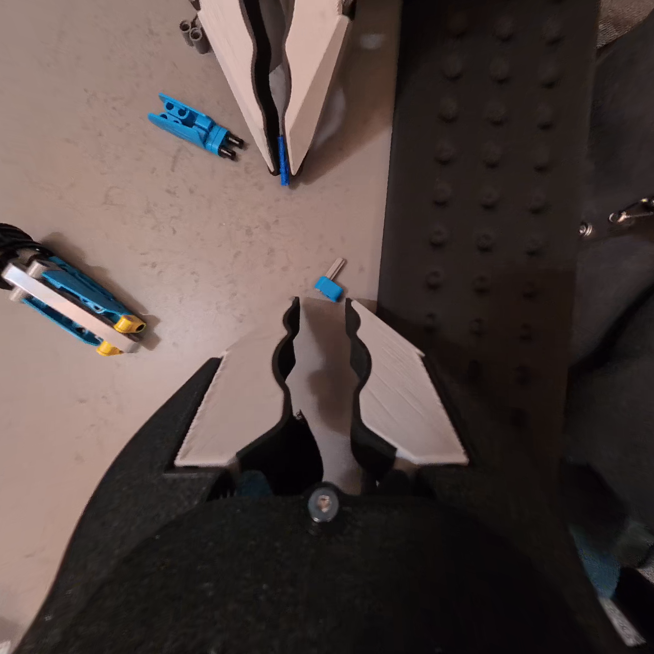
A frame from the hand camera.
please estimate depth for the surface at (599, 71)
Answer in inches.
I'd estimate 6.5 inches.
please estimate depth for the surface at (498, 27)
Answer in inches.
I'd estimate 5.5 inches.
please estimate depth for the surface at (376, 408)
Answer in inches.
I'd estimate 3.0 inches.
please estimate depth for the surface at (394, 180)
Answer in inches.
I'd estimate 6.0 inches.
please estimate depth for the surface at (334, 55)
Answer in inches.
I'd estimate 4.5 inches.
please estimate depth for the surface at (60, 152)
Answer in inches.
I'd estimate 6.6 inches.
